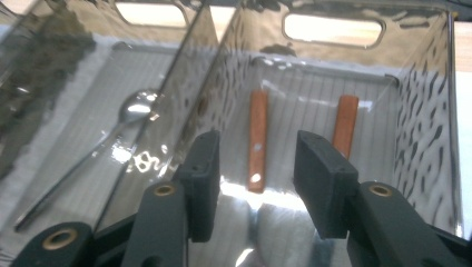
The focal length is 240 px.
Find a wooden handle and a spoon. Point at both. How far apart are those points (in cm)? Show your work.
Wooden handle: at (259, 97), depth: about 23.7 cm
Spoon: at (135, 109), depth: about 26.3 cm
Gap across the image: about 13.3 cm
Depth gap = 26.3 - 23.7 = 2.6 cm
Total distance = sqrt(gap across the image^2 + depth gap^2) = sqrt(13.3^2 + 2.6^2) = 13.6 cm
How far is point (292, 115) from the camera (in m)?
0.237
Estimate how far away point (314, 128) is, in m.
0.228
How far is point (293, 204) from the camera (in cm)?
19.9
